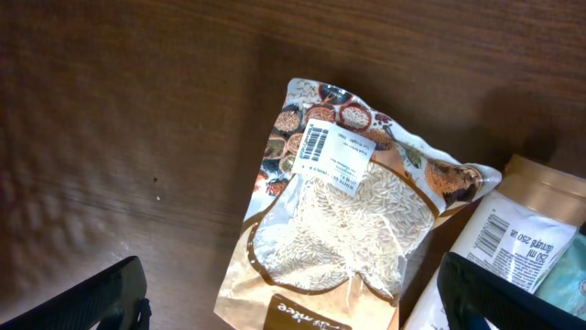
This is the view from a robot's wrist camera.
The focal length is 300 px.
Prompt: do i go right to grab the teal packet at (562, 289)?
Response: yep

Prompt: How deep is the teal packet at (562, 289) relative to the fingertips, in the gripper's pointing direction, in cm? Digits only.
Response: 7.5

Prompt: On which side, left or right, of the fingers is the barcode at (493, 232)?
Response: right

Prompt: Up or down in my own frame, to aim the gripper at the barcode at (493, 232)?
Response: down

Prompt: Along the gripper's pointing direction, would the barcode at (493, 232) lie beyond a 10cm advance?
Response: nope

